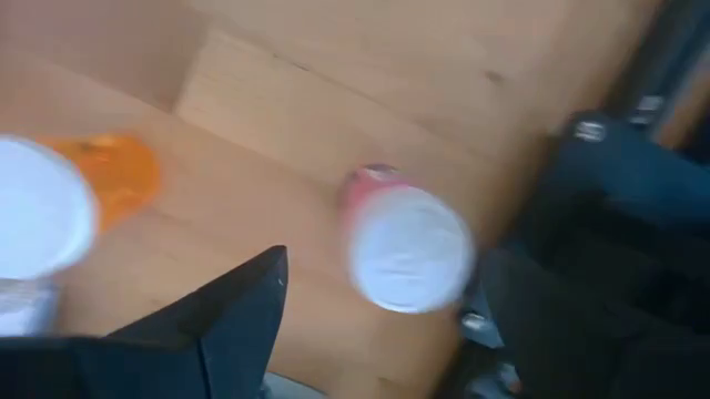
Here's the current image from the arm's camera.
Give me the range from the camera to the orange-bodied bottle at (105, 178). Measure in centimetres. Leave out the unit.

14

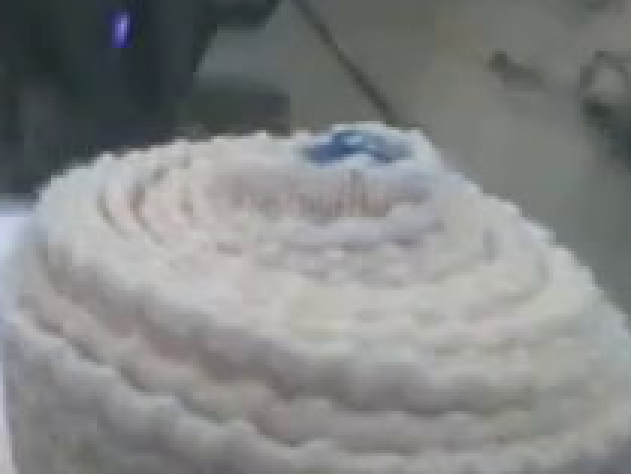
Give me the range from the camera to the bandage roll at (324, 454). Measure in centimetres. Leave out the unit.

6

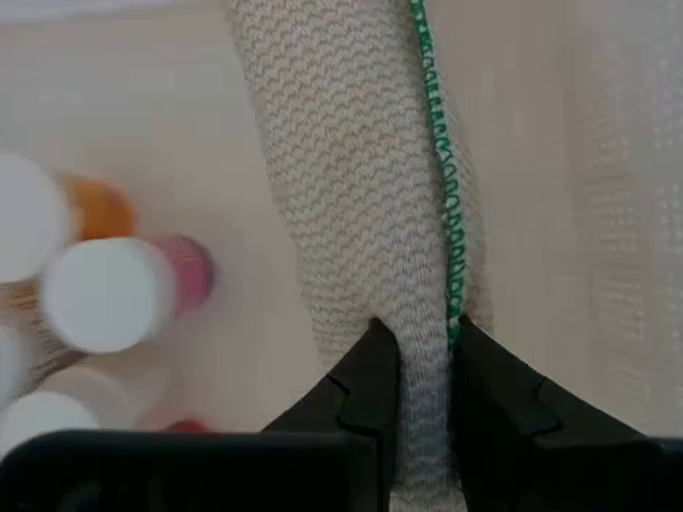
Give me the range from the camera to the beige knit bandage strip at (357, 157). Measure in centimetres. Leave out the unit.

10

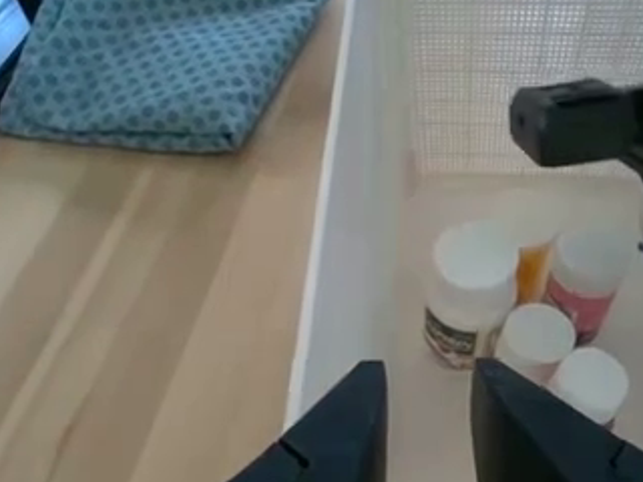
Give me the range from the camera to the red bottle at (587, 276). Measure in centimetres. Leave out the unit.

33

